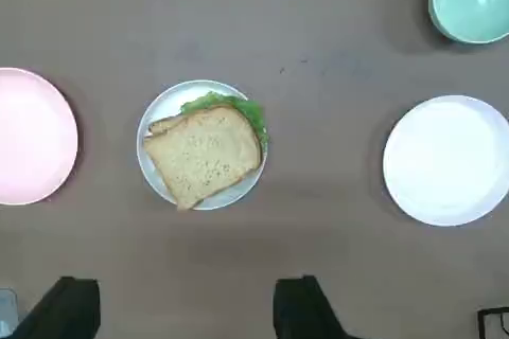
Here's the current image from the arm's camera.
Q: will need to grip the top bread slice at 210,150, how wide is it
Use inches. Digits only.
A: 5
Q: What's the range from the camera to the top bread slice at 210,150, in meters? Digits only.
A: 0.53
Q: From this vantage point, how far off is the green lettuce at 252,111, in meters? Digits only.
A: 0.56
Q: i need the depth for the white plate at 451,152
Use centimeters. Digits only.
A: 58
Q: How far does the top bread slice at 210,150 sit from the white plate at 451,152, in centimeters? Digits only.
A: 34
